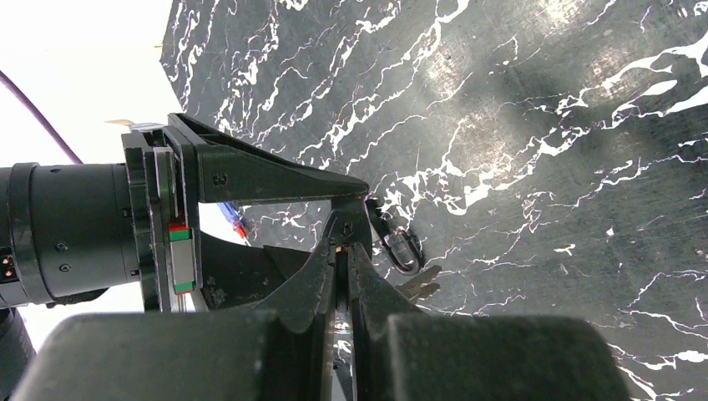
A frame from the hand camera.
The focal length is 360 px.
Tell me the distance between the surface at 631,246 and the surface at 432,43. Use a full sentence. As the crow flies, the surface at 631,246 to the surface at 432,43 is 21.9 centimeters.
Give the depth of the surface at 193,275 relative to the camera. Use a full sentence. The surface at 193,275 lies at roughly 14.4 centimeters from the camera.
Find the real distance, not the image one, between the surface at 653,381 and the surface at 193,275. Use a full sentence. From the surface at 653,381 to the surface at 193,275 it is 33.4 centimeters.
Find the depth of the surface at 653,381. Use a full sentence. The scene depth at the surface at 653,381 is 26.8 centimeters.
